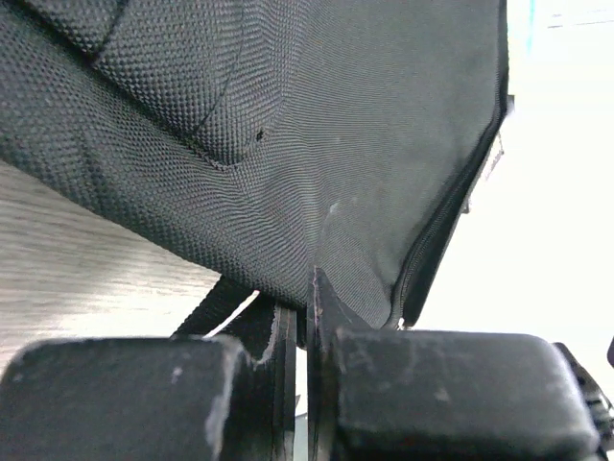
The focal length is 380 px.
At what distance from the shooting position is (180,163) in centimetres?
10.0

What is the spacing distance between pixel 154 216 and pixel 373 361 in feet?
0.243

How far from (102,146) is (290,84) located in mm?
76

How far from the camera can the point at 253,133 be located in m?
0.118

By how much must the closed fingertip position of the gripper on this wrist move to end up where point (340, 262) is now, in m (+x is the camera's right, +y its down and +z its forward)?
(0.019, -0.003, 0.038)

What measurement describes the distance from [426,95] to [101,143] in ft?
0.740

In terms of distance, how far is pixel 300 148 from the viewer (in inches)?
5.96

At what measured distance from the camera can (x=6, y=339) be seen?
0.115 m

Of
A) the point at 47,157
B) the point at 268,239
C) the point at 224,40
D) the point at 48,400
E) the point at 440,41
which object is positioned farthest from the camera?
the point at 440,41

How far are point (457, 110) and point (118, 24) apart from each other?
274 millimetres

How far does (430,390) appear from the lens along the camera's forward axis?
0.032 metres

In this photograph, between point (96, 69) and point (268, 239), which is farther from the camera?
point (268, 239)

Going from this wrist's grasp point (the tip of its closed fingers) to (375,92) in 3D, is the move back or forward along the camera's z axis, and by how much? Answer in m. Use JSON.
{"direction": "forward", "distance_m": 0.057}

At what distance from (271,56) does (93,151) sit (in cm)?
6.6

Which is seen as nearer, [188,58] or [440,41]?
[188,58]

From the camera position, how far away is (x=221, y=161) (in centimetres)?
11.2

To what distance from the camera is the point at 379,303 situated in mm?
230

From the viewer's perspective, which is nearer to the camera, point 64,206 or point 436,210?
point 64,206

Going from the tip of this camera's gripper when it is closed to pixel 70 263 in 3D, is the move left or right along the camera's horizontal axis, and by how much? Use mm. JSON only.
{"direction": "left", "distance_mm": 77}

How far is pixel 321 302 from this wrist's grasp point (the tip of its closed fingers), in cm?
4.4

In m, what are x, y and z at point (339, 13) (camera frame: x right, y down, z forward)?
(0.014, -0.096, 0.164)

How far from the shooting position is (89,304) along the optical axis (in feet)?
0.437

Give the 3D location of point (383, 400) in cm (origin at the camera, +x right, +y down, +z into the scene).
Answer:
(0.6, 1.4, 3.1)

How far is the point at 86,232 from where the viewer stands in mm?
128

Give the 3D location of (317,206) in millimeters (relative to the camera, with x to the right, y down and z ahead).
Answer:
(4, -11, 165)

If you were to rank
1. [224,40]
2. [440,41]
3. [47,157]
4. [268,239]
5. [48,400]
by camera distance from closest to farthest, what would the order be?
[48,400]
[47,157]
[224,40]
[268,239]
[440,41]

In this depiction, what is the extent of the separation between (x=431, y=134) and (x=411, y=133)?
30 mm
